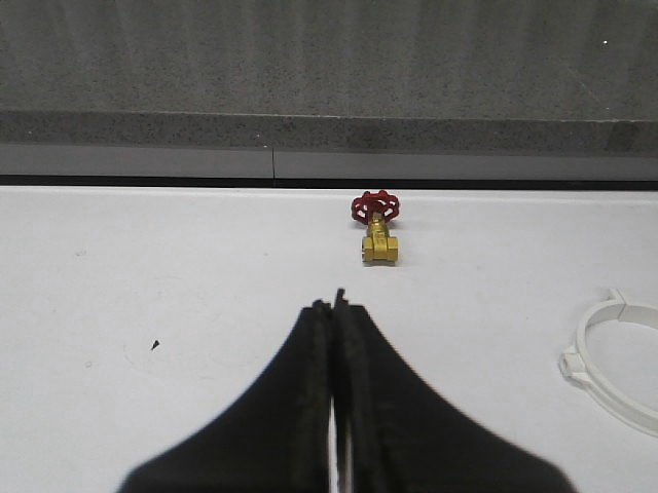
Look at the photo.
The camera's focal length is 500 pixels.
Using depth, how far is point x=523, y=336 from point x=14, y=230 (centimeters)?
51.3 cm
Is point x=523, y=336 nearer the camera than point x=505, y=264, or is it the reverse?
point x=523, y=336
i need the depth for point x=63, y=231
In centimeters, please.
53.2 cm
Where along the depth axis is point x=14, y=230, counting from the camera (centimeters)?
53.1 cm
Is distance camera to point x=608, y=247 smaller than 100 cm?
yes
